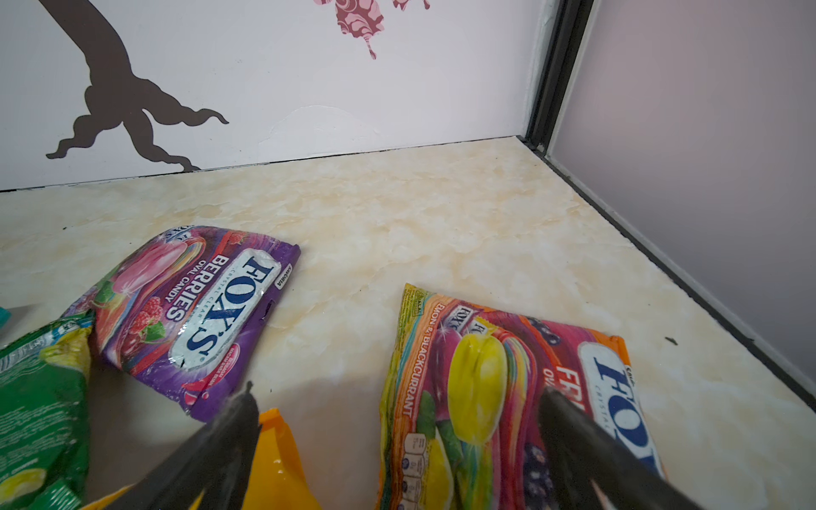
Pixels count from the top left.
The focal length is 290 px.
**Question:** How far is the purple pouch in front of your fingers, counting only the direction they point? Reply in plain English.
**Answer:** The along-axis distance from the fingertips to the purple pouch works out to 10.1 cm.

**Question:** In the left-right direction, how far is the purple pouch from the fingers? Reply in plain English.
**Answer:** The left/right displacement of the purple pouch relative to the tool tip is 14.7 cm to the left.

